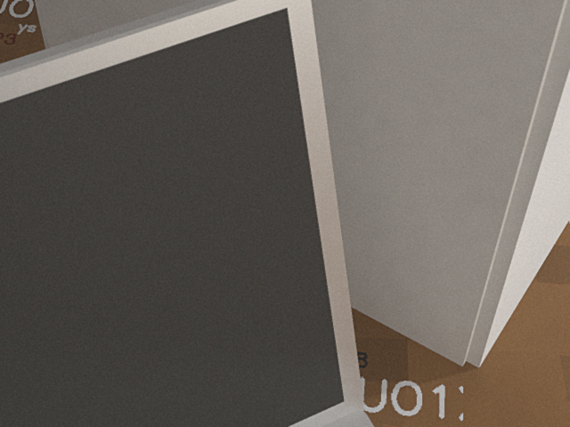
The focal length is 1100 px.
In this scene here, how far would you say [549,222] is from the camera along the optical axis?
19.25 inches

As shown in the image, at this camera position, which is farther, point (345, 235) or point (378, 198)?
point (345, 235)

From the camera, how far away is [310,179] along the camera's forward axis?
0.40 meters

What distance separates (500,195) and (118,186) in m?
0.14

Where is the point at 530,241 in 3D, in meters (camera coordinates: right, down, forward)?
(0.103, 0.012, 0.461)

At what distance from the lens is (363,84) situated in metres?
0.41

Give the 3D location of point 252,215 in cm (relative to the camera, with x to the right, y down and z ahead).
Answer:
(-1.2, 0.1, 40.0)

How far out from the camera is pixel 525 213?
41.3 centimetres

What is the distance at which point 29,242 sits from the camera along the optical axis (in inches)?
14.35

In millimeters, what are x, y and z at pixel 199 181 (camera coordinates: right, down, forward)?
(-30, -11, 382)

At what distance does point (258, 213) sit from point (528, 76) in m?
0.11

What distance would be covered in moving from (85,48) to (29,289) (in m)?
0.09

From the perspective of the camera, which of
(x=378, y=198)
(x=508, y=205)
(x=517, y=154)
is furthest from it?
(x=378, y=198)

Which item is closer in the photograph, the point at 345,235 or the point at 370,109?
the point at 370,109

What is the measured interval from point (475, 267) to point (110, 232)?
0.510 ft

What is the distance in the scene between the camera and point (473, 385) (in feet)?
1.64

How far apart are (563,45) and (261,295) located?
149mm

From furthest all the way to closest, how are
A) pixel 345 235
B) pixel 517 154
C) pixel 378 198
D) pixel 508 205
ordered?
pixel 345 235
pixel 378 198
pixel 508 205
pixel 517 154

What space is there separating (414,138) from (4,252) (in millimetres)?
156

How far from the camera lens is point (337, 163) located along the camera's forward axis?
1.480 ft

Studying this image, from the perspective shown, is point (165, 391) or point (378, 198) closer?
point (165, 391)

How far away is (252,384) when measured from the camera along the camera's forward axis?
44.2cm

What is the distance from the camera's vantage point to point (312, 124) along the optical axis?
0.39 m
